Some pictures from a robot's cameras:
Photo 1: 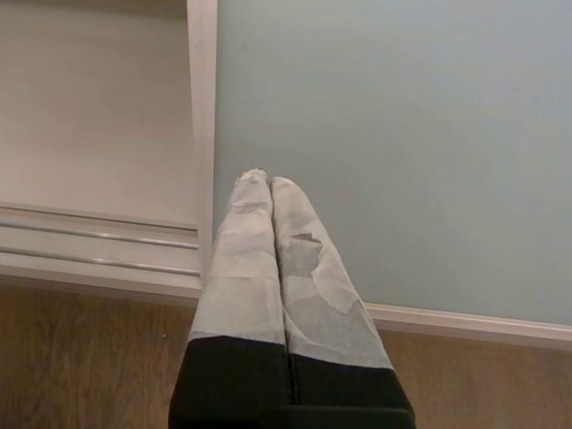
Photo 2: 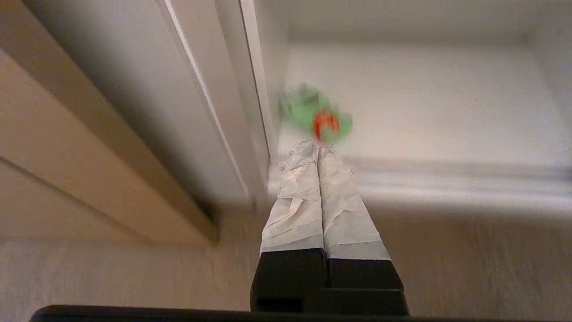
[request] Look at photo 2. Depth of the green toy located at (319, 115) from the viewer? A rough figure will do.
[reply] about 73 cm
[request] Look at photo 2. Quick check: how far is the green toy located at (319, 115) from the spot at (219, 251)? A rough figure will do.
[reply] about 42 cm
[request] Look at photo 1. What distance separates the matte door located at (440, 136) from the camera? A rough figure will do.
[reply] about 33 cm
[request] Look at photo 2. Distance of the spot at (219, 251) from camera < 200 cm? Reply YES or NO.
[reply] YES
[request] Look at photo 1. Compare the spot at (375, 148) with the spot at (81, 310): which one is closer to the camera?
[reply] the spot at (375, 148)
